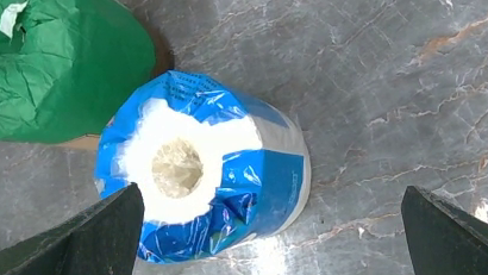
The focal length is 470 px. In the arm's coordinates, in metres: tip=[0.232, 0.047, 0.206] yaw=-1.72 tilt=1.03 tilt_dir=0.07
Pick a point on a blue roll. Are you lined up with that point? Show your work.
Blue roll: pixel (202, 168)
Going straight down, the gripper lands at: (367, 194)
Offset right in the image ~ -0.076 m
Offset up in the image ~ 0.015 m
Image right, in the arm's axes = (cos(yaw), sin(yaw)) = (cos(-1.72), sin(-1.72)) = (-0.149, -0.989)
Image up, in the arm's axes = (-sin(yaw), cos(yaw)) = (0.989, -0.149)
Move = offset right * image right + offset up * image up = -0.076 * (-0.149, -0.989) + 0.015 * (0.989, -0.149) = (0.026, 0.073) m
Goal = tip + move = (0.232, 0.047) + (0.026, 0.073) = (0.258, 0.120) m
Distance to move = sqrt(0.026**2 + 0.073**2) = 0.077 m
Lined up (within 0.02 m)? 0.077 >= 0.02, so no
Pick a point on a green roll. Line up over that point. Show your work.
Green roll: pixel (48, 60)
Going straight down, the gripper lands at: (367, 194)
Offset right in the image ~ -0.173 m
Offset up in the image ~ 0.082 m
Image right, in the arm's axes = (cos(yaw), sin(yaw)) = (cos(-1.72), sin(-1.72)) = (-0.149, -0.989)
Image up, in the arm's axes = (-sin(yaw), cos(yaw)) = (0.989, -0.149)
Move = offset right * image right + offset up * image up = -0.173 * (-0.149, -0.989) + 0.082 * (0.989, -0.149) = (0.107, 0.159) m
Goal = tip + move = (0.232, 0.047) + (0.107, 0.159) = (0.339, 0.206) m
Distance to move = sqrt(0.107**2 + 0.159**2) = 0.192 m
Already lined up (within 0.02 m)? 0.192 >= 0.02, so no
